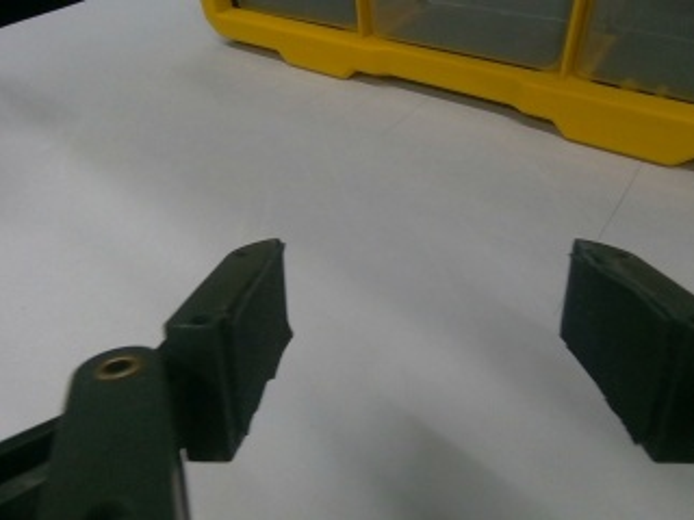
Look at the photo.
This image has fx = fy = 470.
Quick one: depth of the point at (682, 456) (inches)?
2.8 in
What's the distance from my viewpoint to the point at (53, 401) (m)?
0.159 m
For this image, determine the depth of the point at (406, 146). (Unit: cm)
23.8 cm
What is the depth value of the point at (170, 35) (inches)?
15.1 in
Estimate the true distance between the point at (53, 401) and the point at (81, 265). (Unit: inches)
2.5 in
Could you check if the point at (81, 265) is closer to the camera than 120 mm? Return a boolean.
false
